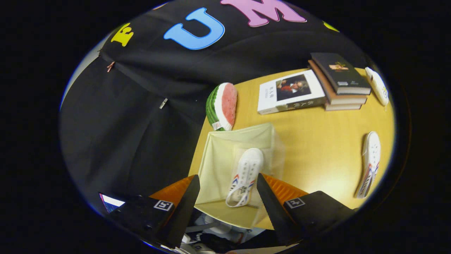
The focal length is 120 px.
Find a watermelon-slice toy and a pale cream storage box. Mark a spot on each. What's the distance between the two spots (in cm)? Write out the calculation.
Watermelon-slice toy: pixel (222, 106), depth ≈ 48.8 cm
Pale cream storage box: pixel (220, 155), depth ≈ 39.5 cm
Offset across the image ≈ 22.2 cm
Depth offset = 48.8 - 39.5 = 9.3 cm
Distance = √(offset across the image² + depth offset²) = √(22.2² + 9.3²) = 24.1 cm
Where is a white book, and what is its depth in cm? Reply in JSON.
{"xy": [290, 91], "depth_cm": 36.0}
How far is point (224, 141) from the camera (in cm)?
41.8
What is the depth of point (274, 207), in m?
0.074
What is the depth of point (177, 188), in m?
0.102
